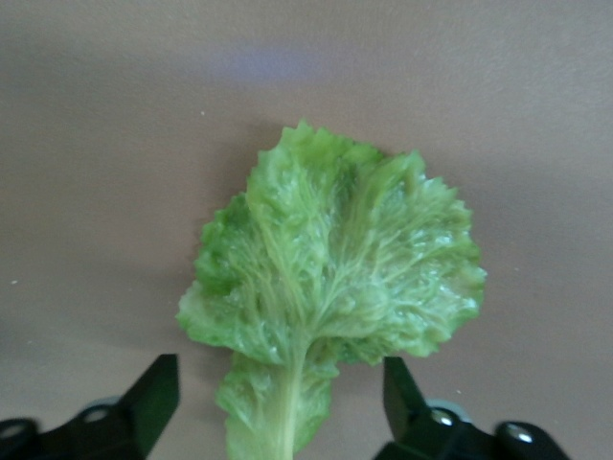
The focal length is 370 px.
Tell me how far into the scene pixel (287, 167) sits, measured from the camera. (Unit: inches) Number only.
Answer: 5.0
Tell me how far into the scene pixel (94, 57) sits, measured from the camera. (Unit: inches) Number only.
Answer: 5.1
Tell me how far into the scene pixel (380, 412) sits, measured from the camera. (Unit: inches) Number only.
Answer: 7.7
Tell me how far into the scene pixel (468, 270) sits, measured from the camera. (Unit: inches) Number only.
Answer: 6.0
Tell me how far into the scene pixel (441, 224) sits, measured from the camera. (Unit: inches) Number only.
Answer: 5.7
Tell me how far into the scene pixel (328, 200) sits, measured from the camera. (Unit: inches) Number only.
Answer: 5.5
